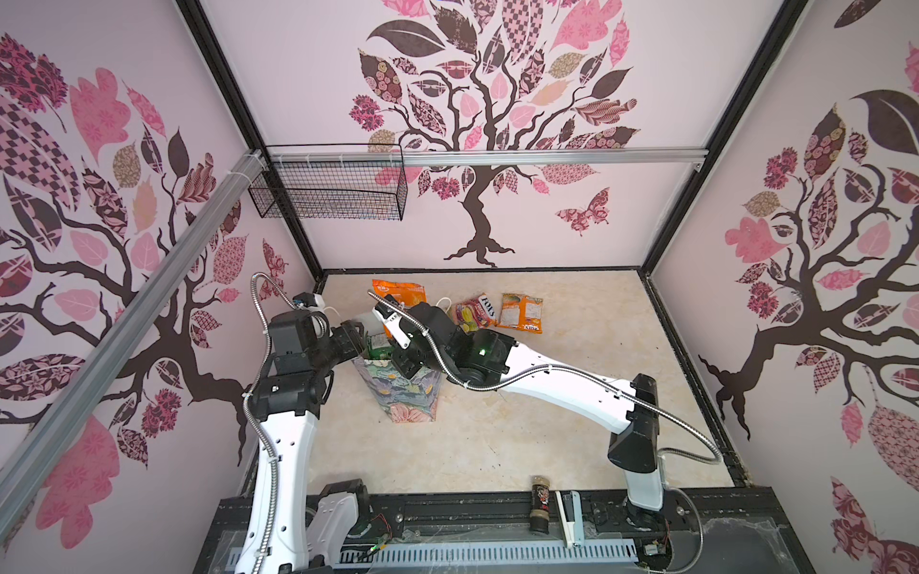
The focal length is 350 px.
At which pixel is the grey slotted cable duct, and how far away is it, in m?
(471, 553), 0.713 m
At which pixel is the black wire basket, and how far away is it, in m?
(316, 180), 0.961 m
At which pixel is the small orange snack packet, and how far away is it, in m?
(525, 313), 1.080 m
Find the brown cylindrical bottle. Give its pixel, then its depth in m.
(539, 515), 0.733 m
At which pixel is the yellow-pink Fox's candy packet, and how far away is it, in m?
(474, 314), 1.064 m
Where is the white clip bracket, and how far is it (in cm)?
(575, 534), 70.9 cm
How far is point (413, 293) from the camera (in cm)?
76.0
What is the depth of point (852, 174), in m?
0.613
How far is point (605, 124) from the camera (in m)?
0.900
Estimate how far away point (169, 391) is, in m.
0.652
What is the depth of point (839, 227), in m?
0.637
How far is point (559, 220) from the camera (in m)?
1.145
